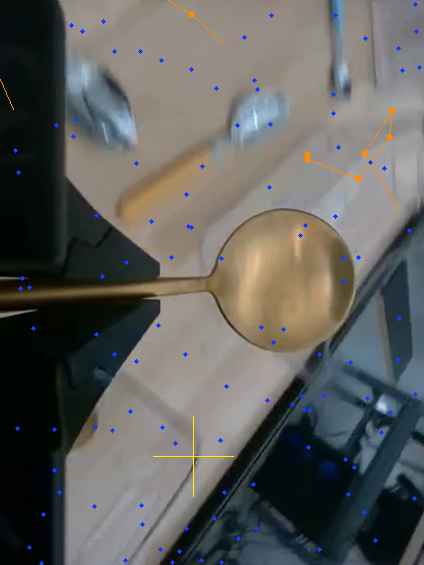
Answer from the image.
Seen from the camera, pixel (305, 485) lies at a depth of 89.3 inches.
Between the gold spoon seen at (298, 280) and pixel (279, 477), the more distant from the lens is pixel (279, 477).
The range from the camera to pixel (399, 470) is 110.7 inches.
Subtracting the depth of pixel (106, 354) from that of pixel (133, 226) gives 9.2 inches.
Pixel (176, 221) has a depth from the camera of 13.1 inches.
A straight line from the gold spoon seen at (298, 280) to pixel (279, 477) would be 99.8 inches long.
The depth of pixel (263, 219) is 5.0 inches.
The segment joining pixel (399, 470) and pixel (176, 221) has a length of 124.2 inches.
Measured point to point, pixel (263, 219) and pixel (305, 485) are 98.4 inches apart.
